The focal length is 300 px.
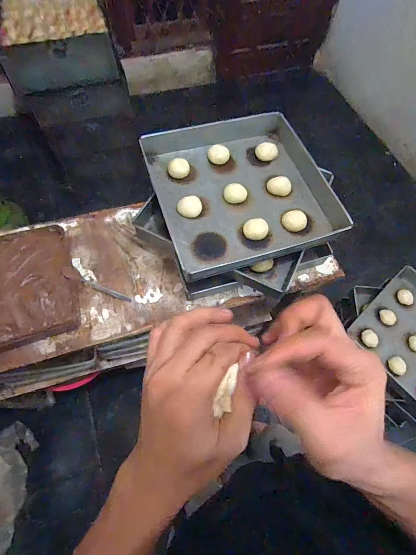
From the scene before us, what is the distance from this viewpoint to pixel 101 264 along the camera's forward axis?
0.816 metres

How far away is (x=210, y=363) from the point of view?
0.698 ft

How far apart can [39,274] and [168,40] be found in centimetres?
218.5

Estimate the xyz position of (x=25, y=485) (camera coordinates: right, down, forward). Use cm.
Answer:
(-76.5, 86.9, 124.5)

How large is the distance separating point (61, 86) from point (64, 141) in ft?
0.926

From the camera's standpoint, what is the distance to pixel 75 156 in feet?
5.569

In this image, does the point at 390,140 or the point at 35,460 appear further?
the point at 390,140

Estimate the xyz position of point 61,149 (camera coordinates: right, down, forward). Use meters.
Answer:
(-0.814, -0.710, 1.651)

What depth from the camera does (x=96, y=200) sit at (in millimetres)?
1840

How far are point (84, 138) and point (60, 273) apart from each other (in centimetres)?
125.0

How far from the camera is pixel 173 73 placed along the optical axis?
2271mm

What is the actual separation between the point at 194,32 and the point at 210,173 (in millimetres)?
1893

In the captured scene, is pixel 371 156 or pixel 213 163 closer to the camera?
pixel 213 163

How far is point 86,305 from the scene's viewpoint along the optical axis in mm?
762

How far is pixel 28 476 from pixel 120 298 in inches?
42.05

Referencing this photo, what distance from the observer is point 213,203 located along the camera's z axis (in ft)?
2.549

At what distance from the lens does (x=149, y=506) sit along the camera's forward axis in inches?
8.98

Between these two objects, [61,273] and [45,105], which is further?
[45,105]

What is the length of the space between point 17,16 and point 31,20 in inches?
3.99

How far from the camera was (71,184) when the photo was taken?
5.856 ft

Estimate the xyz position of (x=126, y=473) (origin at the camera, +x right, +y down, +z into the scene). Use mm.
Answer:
(-64, 155, 235)

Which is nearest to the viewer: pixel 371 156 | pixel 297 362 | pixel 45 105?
pixel 297 362

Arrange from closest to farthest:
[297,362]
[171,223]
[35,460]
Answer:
[297,362]
[171,223]
[35,460]
